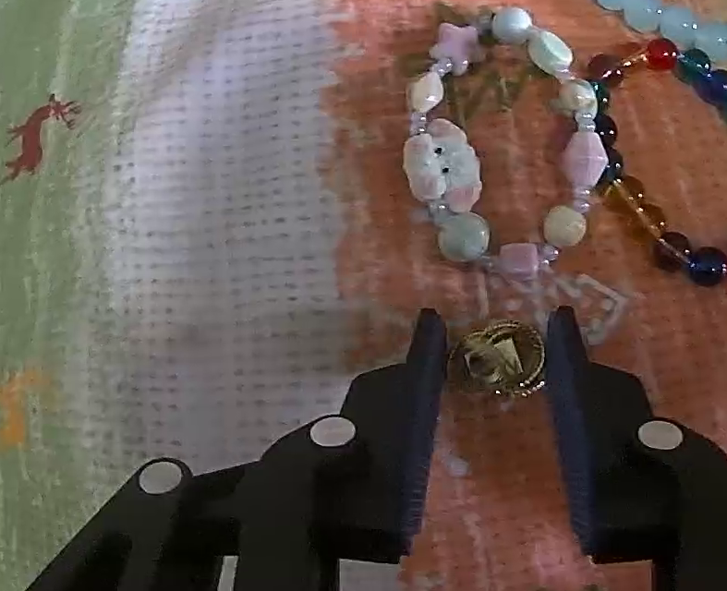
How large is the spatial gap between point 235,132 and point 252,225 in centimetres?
2.6

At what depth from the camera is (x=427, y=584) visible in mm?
113

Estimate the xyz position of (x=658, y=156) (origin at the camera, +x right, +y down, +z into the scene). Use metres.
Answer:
(0.071, -0.033, 0.121)

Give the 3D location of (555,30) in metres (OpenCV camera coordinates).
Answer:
(0.049, -0.070, 0.132)

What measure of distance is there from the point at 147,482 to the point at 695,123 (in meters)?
0.142

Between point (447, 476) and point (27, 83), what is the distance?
0.580 feet

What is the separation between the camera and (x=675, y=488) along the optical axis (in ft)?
0.212

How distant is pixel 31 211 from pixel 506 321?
0.454ft

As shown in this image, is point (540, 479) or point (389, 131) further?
point (389, 131)

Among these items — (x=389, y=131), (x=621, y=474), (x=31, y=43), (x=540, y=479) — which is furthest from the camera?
(x=31, y=43)

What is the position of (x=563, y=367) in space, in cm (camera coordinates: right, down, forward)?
(3.4, 1.3, 9.5)

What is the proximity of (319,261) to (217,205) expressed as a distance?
0.031 metres

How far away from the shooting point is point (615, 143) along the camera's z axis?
124 mm

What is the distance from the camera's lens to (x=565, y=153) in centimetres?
11.9

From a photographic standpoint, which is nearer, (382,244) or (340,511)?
(340,511)

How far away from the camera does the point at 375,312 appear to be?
0.126 m

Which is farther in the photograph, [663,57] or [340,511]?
[663,57]

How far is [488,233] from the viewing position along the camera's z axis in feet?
0.401

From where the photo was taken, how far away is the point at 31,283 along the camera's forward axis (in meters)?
0.146

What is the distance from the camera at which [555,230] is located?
119 mm

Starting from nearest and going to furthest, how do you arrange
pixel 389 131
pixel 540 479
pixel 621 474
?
pixel 621 474 < pixel 540 479 < pixel 389 131

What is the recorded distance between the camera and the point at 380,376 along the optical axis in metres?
0.102

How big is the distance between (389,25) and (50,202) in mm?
111
